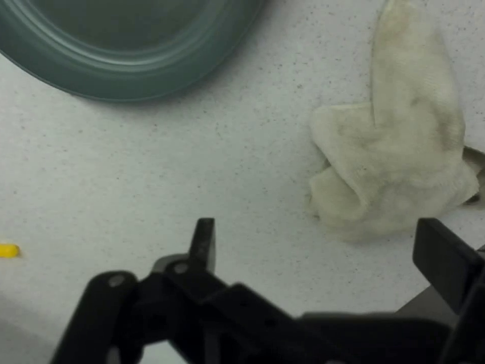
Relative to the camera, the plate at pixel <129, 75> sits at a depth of 312 millimeters.
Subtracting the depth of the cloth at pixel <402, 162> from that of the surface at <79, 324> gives -252 millimeters.
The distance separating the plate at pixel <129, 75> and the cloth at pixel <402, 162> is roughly 255 millimeters.
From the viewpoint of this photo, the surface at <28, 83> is 336 millimeters away.
